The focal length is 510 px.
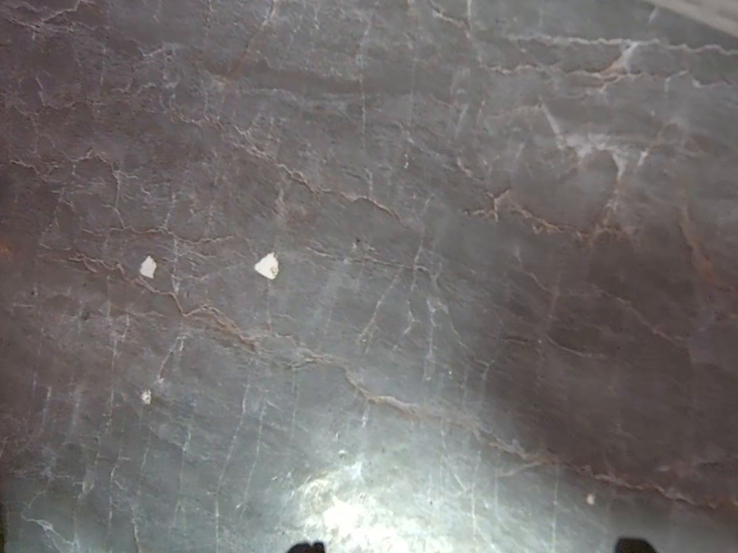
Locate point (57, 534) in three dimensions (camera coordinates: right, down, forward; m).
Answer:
(-0.111, 0.088, 0.211)

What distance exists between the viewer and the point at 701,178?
13.7 cm

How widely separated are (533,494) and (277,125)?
14.4 cm

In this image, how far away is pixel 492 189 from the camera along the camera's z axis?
6.31 inches

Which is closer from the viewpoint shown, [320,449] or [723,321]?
[723,321]

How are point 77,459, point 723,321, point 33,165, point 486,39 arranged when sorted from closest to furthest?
point 723,321 → point 486,39 → point 77,459 → point 33,165

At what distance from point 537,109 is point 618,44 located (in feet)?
0.100

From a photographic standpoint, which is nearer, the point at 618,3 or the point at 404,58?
the point at 618,3

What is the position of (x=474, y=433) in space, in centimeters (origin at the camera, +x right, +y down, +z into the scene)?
(3.4, 4.6, 15.6)

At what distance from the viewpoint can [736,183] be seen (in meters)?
0.133

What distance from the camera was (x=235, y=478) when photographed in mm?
186

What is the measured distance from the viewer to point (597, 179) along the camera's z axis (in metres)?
0.148

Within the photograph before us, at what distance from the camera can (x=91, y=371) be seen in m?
0.212

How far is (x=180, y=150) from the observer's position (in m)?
0.206

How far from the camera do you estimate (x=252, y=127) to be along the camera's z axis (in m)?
0.195

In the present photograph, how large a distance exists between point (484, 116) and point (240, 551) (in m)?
0.158

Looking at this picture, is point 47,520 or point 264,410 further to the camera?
point 47,520

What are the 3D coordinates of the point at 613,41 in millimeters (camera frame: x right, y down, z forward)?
(77, -69, 150)

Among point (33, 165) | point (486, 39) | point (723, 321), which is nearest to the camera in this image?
point (723, 321)

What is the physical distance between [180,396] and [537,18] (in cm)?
17.2

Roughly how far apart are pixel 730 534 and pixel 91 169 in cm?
24.8

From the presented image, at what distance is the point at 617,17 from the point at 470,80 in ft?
0.162

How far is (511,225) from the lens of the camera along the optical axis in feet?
0.516
